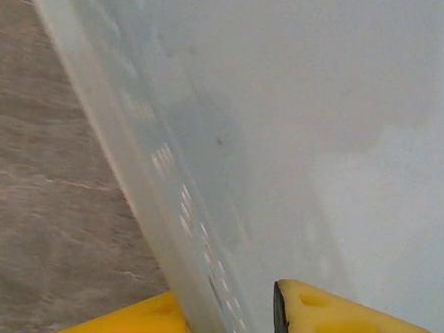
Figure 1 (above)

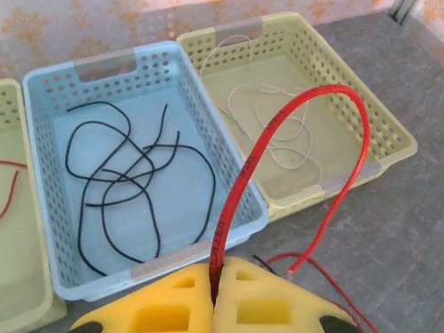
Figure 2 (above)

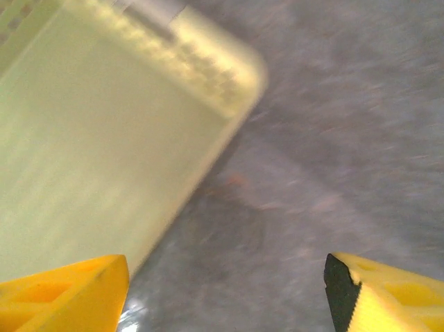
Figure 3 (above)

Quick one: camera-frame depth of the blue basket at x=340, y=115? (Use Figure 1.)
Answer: 15.2 cm
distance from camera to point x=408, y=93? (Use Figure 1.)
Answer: 15.4 cm
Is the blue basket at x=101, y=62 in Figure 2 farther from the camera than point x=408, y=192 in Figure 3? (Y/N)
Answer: Y
